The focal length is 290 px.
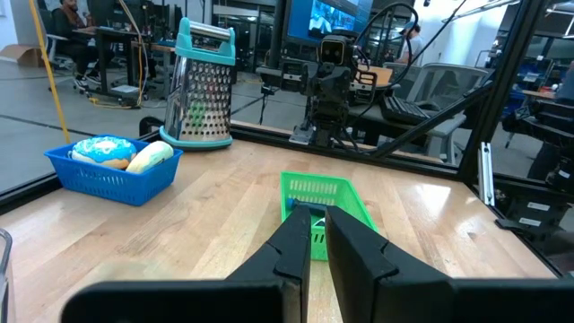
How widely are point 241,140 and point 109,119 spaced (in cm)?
321.0

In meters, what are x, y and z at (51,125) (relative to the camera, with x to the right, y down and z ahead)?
(-2.392, -0.393, 2.889)

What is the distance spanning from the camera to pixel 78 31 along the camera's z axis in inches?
145.46

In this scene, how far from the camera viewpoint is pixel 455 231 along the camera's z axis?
1.565 feet

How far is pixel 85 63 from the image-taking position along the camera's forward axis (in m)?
3.939

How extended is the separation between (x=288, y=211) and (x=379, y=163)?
36.3 cm

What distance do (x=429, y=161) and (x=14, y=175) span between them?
8.481 feet

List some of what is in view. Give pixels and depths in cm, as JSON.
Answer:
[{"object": "pale roll", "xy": [149, 154], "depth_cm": 42.5}, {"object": "blue-iced donut", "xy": [102, 149], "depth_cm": 42.5}, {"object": "green basket", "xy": [313, 194], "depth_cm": 47.1}]

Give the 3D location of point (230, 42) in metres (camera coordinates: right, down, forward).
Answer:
(-0.126, -0.259, 0.617)

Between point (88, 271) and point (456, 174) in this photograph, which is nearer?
point (88, 271)

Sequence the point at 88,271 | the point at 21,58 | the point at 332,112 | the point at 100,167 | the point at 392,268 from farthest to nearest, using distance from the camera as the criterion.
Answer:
the point at 21,58, the point at 332,112, the point at 100,167, the point at 88,271, the point at 392,268

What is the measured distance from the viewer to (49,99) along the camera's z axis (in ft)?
11.821

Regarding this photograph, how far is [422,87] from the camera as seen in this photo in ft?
5.084

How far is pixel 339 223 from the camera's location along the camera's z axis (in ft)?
0.289

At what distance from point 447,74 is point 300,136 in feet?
3.702

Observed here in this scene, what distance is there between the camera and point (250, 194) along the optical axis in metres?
0.498

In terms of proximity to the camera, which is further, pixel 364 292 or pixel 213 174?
pixel 213 174

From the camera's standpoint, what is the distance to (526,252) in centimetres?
44.9
